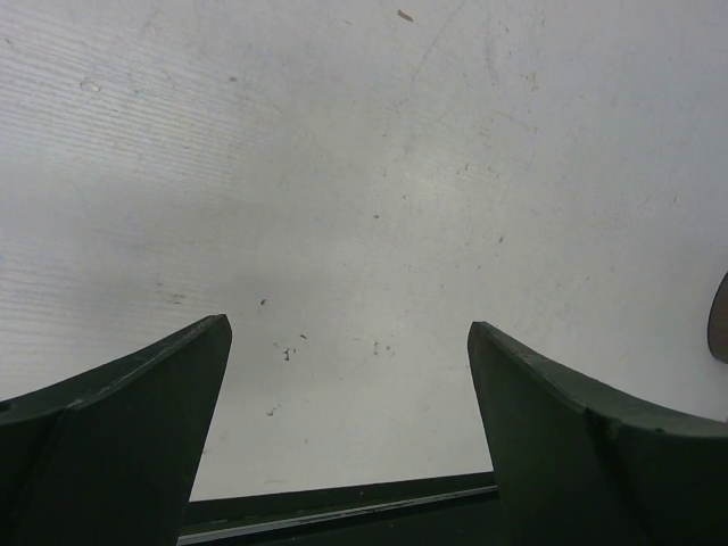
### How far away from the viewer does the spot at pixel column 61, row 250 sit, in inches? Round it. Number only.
9

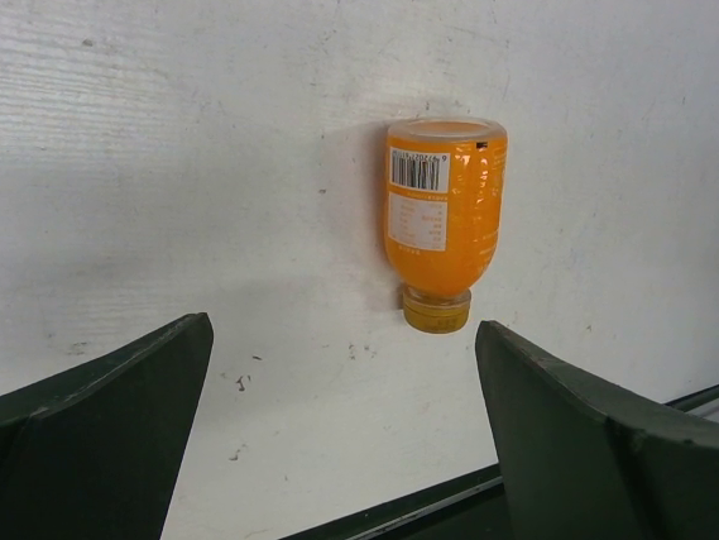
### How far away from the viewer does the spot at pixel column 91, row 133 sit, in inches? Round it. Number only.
8

